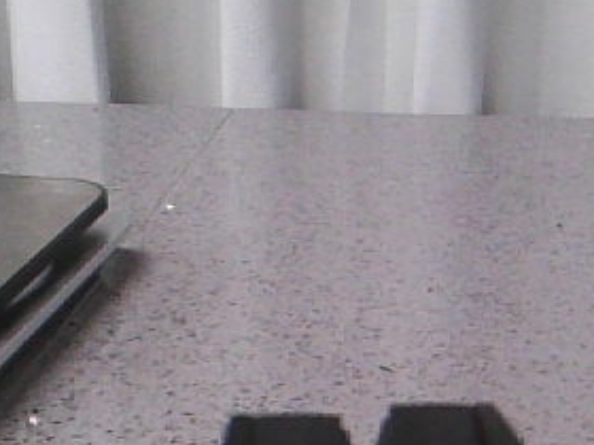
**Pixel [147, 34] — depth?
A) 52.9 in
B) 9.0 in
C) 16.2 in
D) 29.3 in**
D

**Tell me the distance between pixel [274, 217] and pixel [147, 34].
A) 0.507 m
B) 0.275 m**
B

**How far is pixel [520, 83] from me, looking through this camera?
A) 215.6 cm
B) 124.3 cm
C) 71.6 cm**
C

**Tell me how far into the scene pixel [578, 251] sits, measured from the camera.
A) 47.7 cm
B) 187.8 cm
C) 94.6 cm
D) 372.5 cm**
A

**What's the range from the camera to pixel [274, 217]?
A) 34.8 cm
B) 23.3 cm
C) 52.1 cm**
C

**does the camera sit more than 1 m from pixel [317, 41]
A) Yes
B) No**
B

